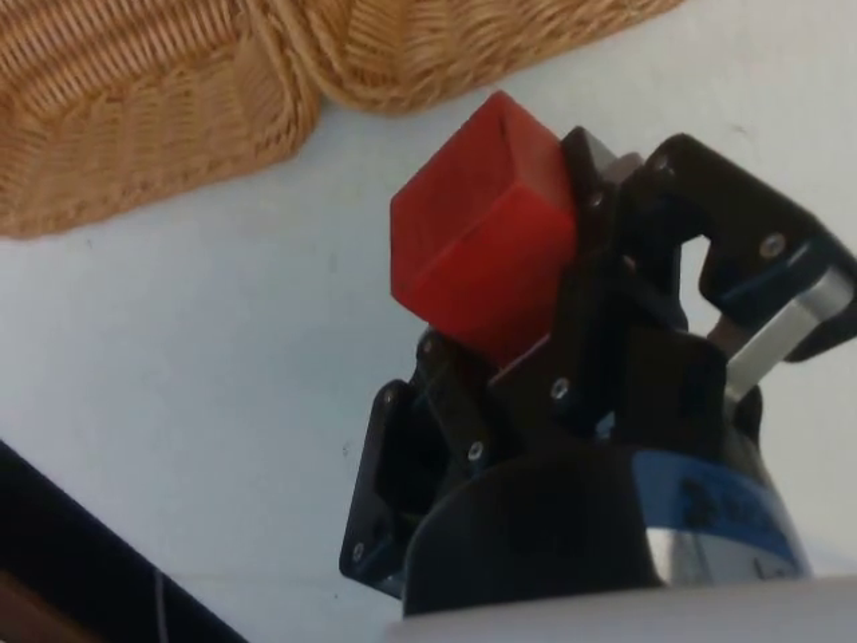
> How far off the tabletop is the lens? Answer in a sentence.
The camera is at 37.4 centimeters.
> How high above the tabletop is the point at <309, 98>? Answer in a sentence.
It's 6.8 centimeters up.
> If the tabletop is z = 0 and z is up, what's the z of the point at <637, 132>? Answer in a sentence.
Its height is 0.0 centimeters.
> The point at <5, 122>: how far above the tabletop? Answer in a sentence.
Its height is 1.9 centimeters.
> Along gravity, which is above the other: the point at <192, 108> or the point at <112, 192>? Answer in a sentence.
The point at <112, 192> is higher.
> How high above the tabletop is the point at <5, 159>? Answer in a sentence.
Its height is 3.6 centimeters.
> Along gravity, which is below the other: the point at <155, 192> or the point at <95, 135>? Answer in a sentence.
It's the point at <95, 135>.
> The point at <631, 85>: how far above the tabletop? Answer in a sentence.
It's 0.0 centimeters up.
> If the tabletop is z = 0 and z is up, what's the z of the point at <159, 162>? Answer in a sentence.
Its height is 5.6 centimeters.
